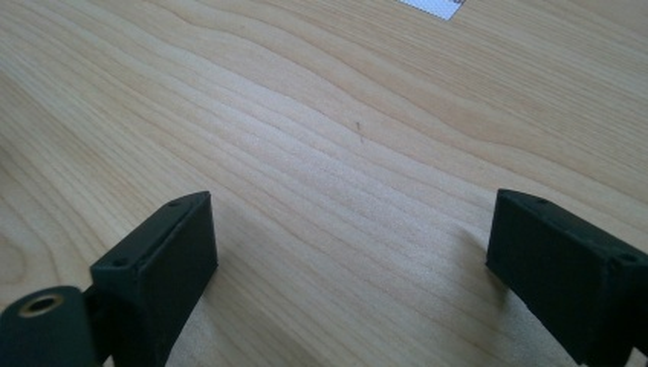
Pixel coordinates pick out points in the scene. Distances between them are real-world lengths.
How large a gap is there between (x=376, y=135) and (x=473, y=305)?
0.075 m

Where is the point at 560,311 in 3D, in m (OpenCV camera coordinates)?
(0.050, 0.027, 0.070)

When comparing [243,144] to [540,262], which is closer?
[540,262]

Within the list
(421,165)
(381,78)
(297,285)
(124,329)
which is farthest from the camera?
(381,78)

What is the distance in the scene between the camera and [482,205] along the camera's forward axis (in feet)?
0.423

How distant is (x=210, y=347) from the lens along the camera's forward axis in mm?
105

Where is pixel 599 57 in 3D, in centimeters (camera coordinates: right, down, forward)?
(14.1, -6.4, 16.9)

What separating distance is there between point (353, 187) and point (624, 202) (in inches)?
4.20

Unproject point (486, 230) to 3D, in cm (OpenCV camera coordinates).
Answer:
(6.1, 1.8, 12.4)

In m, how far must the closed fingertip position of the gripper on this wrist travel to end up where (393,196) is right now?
0.026

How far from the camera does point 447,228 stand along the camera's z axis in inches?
4.89

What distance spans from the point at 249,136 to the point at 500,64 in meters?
0.129

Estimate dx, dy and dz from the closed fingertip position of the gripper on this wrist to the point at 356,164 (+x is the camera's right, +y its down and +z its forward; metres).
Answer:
(0.005, -0.014, 0.025)

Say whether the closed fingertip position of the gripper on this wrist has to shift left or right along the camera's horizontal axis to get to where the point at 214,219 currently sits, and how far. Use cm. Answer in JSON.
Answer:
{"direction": "left", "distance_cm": 5.0}

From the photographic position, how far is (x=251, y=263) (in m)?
0.118

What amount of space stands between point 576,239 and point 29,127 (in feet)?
0.658

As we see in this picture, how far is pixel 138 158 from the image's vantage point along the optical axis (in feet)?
0.454

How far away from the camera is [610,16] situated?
18.4cm

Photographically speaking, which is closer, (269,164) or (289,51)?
(269,164)

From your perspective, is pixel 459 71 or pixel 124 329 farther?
pixel 459 71

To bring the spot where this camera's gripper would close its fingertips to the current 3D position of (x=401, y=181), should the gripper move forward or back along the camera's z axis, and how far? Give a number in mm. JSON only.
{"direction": "forward", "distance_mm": 21}

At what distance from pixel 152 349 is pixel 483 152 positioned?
13.5cm

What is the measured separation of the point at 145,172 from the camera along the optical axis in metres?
0.135

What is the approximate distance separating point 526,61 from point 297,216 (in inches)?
5.55

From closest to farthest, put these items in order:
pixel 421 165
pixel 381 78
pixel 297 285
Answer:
pixel 297 285
pixel 421 165
pixel 381 78

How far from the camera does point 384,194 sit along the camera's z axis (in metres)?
0.131

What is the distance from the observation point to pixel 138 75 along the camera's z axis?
16.1 centimetres
